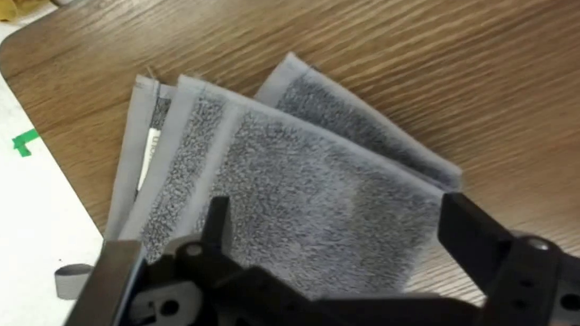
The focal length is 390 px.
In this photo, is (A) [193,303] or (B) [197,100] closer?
(A) [193,303]

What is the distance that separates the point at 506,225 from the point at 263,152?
7.09 inches

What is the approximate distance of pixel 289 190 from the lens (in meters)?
0.248

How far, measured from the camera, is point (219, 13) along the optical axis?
0.228 metres

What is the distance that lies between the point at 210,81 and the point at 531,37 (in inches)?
7.83

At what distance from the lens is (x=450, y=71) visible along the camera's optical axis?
25.2cm

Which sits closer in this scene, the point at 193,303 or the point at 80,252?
the point at 193,303

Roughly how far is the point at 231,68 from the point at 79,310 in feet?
0.592

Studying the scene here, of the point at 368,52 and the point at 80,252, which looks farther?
the point at 80,252

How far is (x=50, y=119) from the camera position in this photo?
0.773 feet

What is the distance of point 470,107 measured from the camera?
0.260 meters

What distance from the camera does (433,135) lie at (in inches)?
10.39

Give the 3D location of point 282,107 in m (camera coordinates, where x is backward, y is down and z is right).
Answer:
(-0.240, -0.035, -0.005)

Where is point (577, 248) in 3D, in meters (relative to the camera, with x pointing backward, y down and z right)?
(-0.281, 0.060, 0.201)

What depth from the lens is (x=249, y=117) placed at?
232 mm

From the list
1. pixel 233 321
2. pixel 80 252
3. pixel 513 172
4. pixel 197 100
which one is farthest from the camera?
pixel 80 252

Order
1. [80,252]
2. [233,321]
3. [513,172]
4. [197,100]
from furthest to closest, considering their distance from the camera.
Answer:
[80,252], [513,172], [197,100], [233,321]

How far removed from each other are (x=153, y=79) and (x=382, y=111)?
0.147 metres

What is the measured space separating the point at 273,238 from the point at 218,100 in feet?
0.318

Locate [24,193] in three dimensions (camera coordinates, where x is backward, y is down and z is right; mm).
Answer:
(-936, 76, -660)

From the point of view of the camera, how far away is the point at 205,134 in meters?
0.237

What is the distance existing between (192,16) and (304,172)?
0.114 meters

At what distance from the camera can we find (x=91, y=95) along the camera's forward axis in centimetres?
23.4
